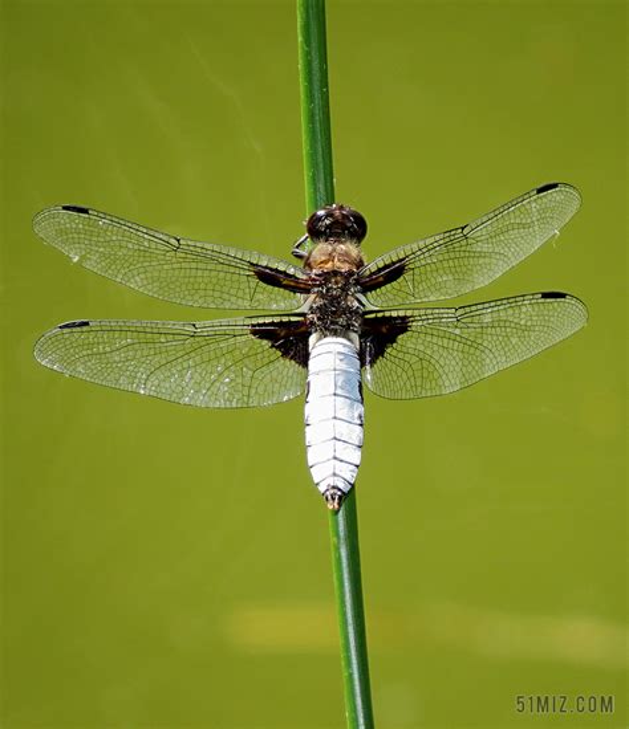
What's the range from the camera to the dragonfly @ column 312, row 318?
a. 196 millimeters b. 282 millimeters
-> a. 196 millimeters
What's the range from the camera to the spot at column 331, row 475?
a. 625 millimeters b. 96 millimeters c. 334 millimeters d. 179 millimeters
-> d. 179 millimeters
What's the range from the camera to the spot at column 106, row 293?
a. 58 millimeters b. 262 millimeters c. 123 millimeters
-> b. 262 millimeters
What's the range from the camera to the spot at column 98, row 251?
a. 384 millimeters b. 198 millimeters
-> b. 198 millimeters
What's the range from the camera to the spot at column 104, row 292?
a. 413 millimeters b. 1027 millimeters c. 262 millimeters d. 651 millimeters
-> c. 262 millimeters
